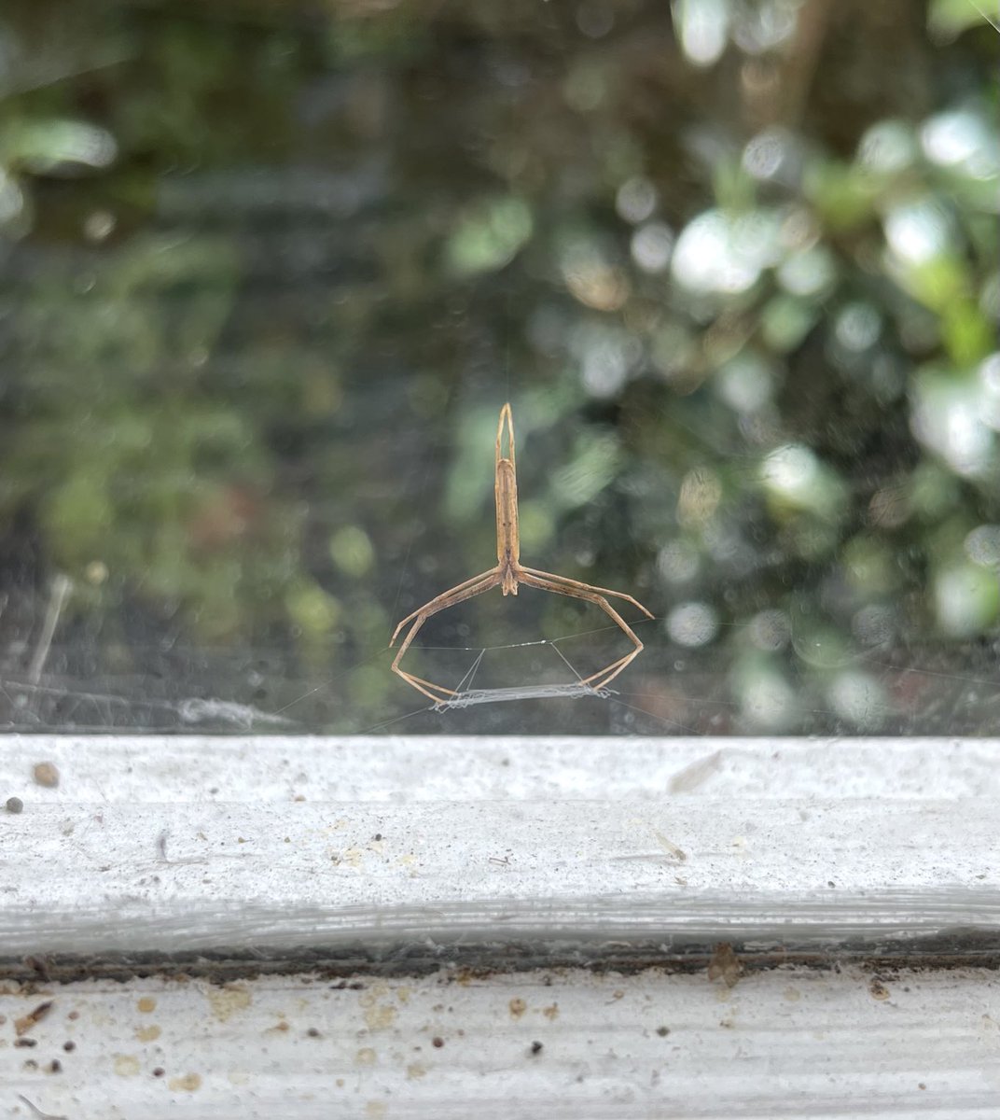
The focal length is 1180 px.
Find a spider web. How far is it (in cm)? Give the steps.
Location: (518, 690)
Edge pixels: (435, 706), (612, 690)
Size in pixels = √((612 - 435)² + (706 - 690)²) = 178 px
Physical size ≈ 2.6 cm
Distance from the camera = focal length · physical size / size in pixels = 1180 · 2.6 / 178 = 17.2 cm
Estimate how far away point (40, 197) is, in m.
0.192
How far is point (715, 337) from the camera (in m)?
0.203
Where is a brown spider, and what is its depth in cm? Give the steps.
Location: (512, 579)
Edge pixels: (456, 695), (509, 407)
Size in pixels = √((509 - 456)² + (695 - 407)²) = 293 px
Physical size ≈ 4.5 cm
Distance from the camera = focal length · physical size / size in pixels = 1180 · 4.5 / 293 = 18.1 cm
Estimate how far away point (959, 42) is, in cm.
19.2
